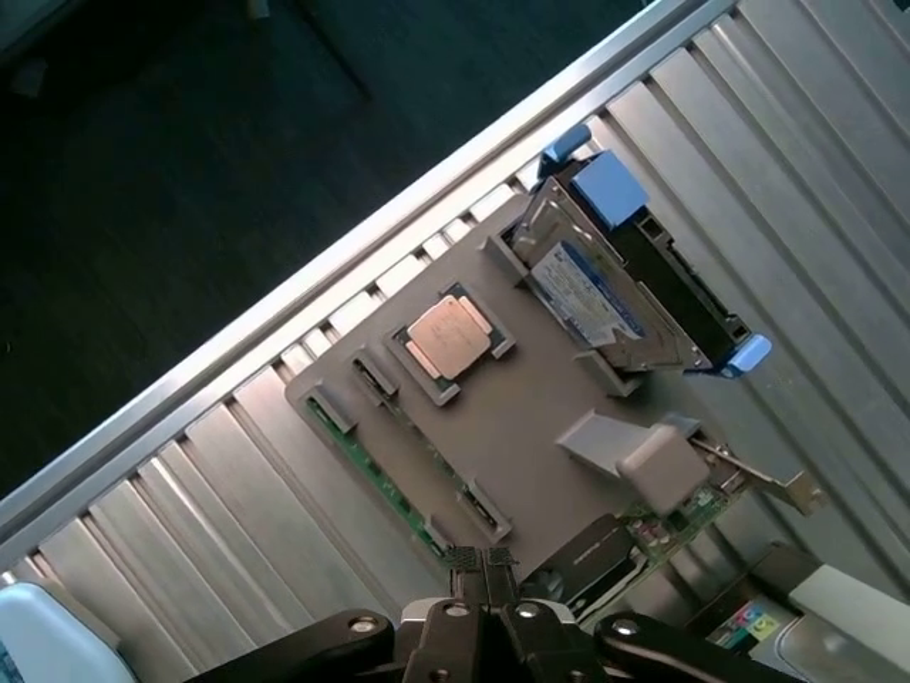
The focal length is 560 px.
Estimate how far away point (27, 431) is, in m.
1.17
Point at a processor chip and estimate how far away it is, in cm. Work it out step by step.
Pixel: (450, 335)
Opposite edges: (419, 364), (478, 312)
Span in pixels = sqrt((478 - 419)^2 + (364 - 312)^2) = 79 px
Actual span: about 4.9 cm
Distance = focal length * actual span / span in pixels = 560 * 4.9 / 79 = 34.7 cm
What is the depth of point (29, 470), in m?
1.17
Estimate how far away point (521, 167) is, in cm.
38.2
